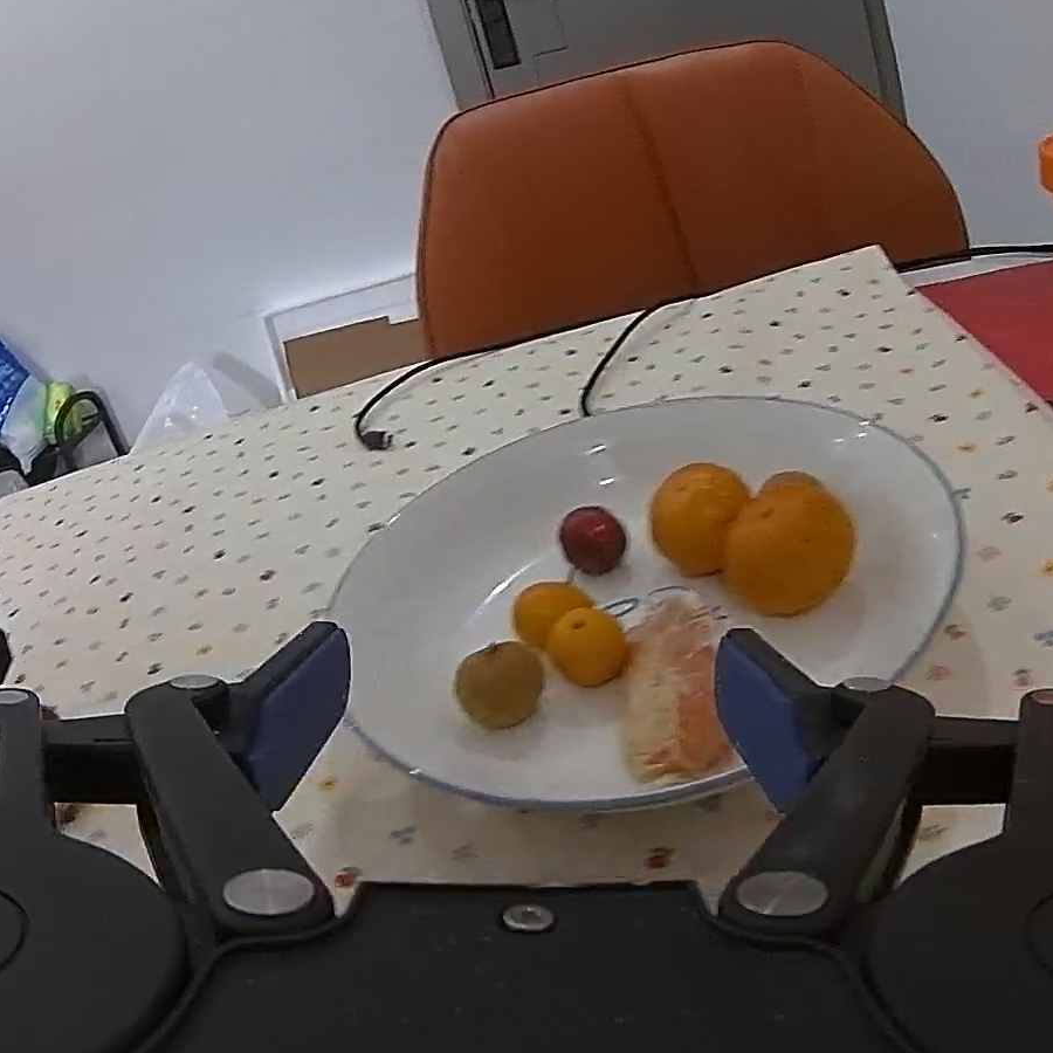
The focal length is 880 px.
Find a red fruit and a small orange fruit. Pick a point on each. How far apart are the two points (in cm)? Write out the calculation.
Red fruit: at (591, 538), depth ≈ 31.8 cm
Small orange fruit: at (584, 649), depth ≈ 26.2 cm
Gap across the image ≈ 2.8 cm
Depth gap = 31.8 − 26.2 = 5.6 cm
Distance = √(gap across the image² + depth gap²) = √(2.8² + 5.6²) = 6.3 cm
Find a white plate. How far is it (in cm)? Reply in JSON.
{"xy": [428, 591], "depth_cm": 31.8}
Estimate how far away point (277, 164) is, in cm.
170.9
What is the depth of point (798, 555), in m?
0.26
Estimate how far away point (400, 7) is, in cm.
157.6
